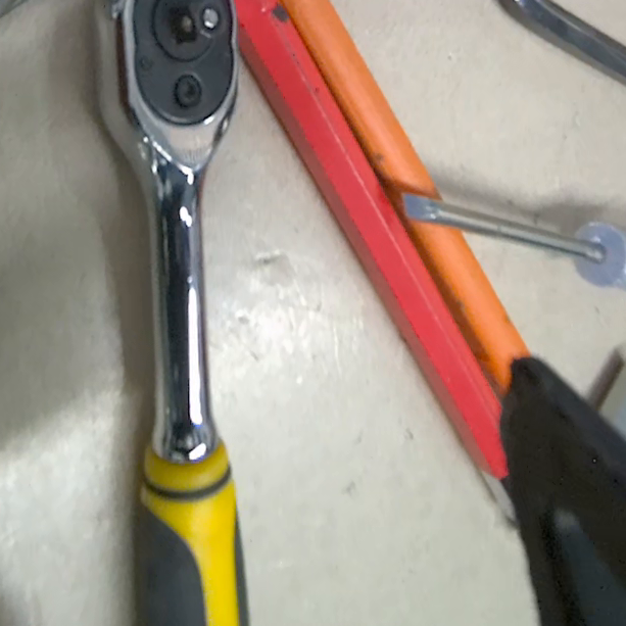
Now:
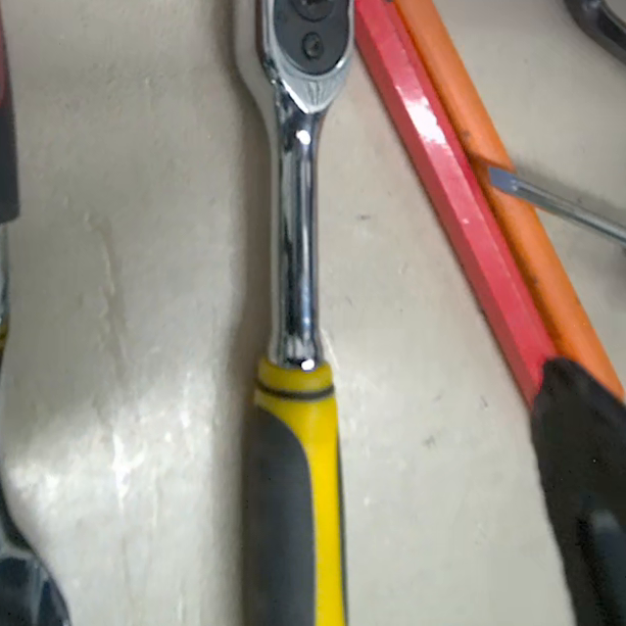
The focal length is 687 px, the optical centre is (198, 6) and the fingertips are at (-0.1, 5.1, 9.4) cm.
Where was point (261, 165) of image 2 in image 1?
[138, 230]
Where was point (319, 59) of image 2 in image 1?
[196, 106]
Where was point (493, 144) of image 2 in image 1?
[410, 163]
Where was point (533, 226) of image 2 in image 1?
[458, 248]
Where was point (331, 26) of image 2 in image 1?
[208, 64]
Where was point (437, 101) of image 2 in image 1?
[344, 125]
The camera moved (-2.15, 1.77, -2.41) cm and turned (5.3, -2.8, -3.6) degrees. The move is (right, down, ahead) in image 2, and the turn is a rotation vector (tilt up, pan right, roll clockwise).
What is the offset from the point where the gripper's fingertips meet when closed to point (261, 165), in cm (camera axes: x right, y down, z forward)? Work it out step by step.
In image 1: (138, 230)
Lens distortion: small
Without the rotation = (138, 230) rotated by (-5.3, 2.8, 3.6) degrees = (154, 298)
Shift in y = 298 − 165 = 133 px
Pixels from centre = 298 − 6 = 292 px
Depth = (focal length × move down − pixels from centre × move ahead) / shift = (687 × 1.77 − 292 × (-2.41)) / 133 = (1215.99 − (-703.72)) / 133 = 1919.71 / 133 = 14.4 cm
Right of the camera ≈ 1.3 cm
Down from the camera ≈ 3.1 cm
From the fingertips = (right, down, depth) − fingertips = (1.3, 3.1, 14.4) − (-0.1, 5.1, 9.4) = (1.4, -2.0, 5.0) cm
Would closing now pinch that exact spot? no
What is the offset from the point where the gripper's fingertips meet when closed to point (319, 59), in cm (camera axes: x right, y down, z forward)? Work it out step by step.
In image 1: (196, 106)
Lens distortion: small
Without the rotation = (196, 106) rotated by (-5.3, 2.8, 3.6) degrees = (221, 173)
Shift in y = 173 − 59 = 114 px
Pixels from centre = 173 − 6 = 167 px
Depth = (focal length × move down − pixels from centre × move ahead) / shift = (687 × 1.77 − 167 × (-2.41)) / 114 = (1215.99 − (-402.47)) / 114 = 1618.46 / 114 = 14.2 cm
Right of the camera = (x − centre x) × depth / focal length = (319 − 198) × 14.2 / 687 = 2.5 cm
Down from the camera = (y − centre y) × depth / focal length = (59 − 6) × 14.2 / 687 = 1.1 cm
From the fingertips = (right, down, depth) − fingertips = (2.5, 1.1, 14.2) − (-0.1, 5.1, 9.4) = (2.6, -4.0, 4.8) cm
Would closing now pinch that exact spot? no
